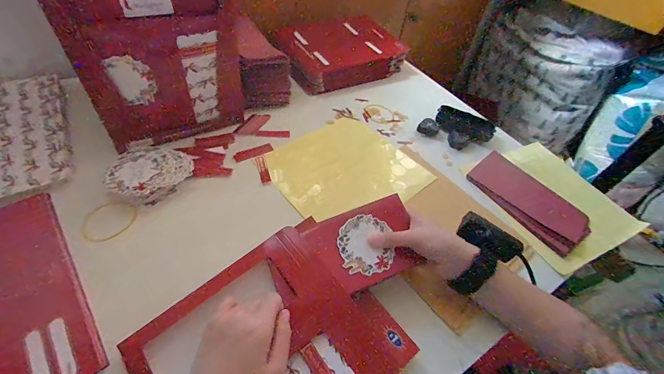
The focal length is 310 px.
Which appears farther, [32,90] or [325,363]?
[32,90]

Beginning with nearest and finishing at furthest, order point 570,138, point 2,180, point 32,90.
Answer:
1. point 2,180
2. point 32,90
3. point 570,138

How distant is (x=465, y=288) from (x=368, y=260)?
0.425 ft

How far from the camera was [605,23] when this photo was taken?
1006 millimetres

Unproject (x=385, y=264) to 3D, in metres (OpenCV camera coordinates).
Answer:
(0.062, 0.089, 0.361)

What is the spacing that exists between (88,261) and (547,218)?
0.636 m

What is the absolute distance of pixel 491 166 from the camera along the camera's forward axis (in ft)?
1.826

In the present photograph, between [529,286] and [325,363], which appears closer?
[325,363]

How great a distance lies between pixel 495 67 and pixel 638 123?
1.710 ft

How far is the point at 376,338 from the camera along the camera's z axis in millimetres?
333

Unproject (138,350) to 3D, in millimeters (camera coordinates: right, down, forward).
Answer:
(-184, 155, 296)

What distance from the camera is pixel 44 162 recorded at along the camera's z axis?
0.434 metres

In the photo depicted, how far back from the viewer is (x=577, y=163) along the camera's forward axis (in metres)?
1.311

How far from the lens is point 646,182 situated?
1182 mm

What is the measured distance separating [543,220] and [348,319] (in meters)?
0.355

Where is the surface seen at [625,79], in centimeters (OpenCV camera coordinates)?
(102.1, -37.5, 108.4)

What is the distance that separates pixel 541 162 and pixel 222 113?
593 mm

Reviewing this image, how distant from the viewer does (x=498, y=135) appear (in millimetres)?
614

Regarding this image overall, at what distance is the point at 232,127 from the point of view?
0.545 meters

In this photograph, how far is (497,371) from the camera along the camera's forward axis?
357mm

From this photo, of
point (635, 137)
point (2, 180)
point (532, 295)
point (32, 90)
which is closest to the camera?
point (532, 295)

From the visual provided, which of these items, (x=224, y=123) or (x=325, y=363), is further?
(x=224, y=123)

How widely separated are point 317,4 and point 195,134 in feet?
1.503
